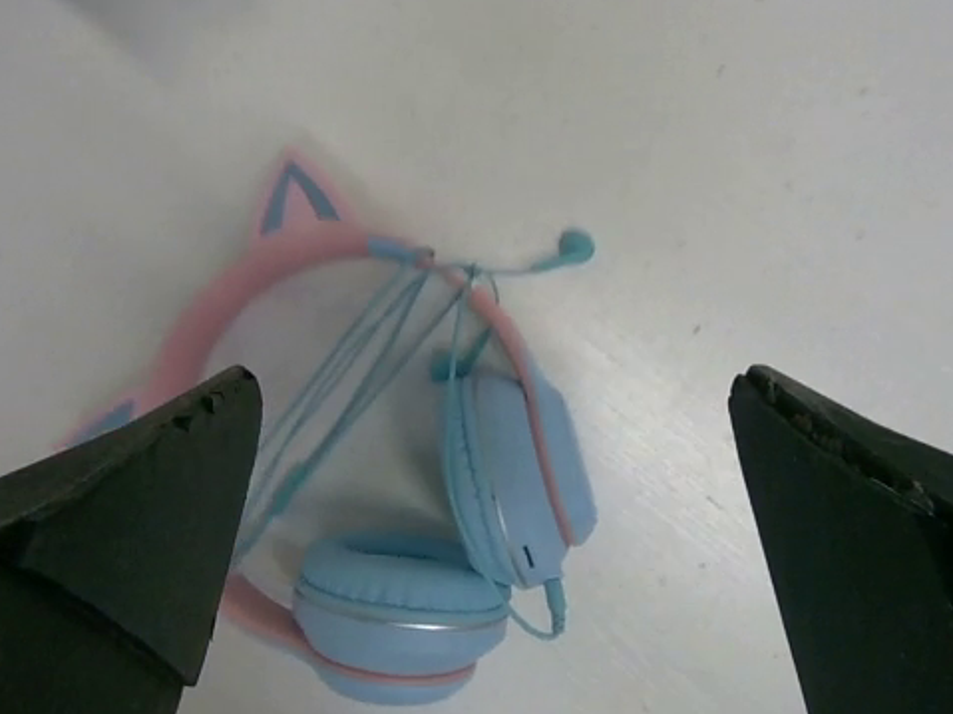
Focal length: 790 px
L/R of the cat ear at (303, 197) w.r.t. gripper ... left
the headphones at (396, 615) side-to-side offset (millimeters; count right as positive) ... -35
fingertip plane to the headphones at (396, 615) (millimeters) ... 15
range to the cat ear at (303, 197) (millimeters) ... 374
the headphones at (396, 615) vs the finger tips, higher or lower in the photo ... lower
